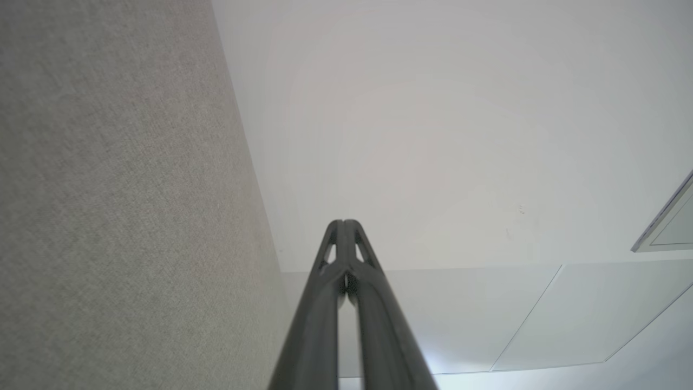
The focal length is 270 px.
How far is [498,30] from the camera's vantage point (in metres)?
0.452

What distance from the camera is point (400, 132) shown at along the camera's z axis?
1.953 ft

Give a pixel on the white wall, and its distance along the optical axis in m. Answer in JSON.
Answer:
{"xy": [432, 135], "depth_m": 0.590}

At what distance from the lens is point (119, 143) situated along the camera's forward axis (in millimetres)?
167

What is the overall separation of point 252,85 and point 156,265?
44.9 centimetres

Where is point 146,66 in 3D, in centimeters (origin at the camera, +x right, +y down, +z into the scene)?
(-14.9, -9.0, 19.5)

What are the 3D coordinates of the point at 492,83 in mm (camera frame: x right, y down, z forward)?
(283, -199, 510)

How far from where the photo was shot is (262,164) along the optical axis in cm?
65.7

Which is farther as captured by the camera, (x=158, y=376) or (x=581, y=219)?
(x=581, y=219)

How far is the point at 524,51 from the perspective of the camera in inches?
18.43

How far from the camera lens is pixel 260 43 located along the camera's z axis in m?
0.508

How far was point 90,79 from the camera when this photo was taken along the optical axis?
0.485 ft

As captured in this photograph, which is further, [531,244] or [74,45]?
[531,244]

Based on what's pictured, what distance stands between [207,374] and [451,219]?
2.109 ft

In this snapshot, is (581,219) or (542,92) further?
(581,219)

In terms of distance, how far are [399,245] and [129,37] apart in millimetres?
750

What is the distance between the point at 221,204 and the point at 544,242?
867 mm

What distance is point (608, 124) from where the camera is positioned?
540 mm
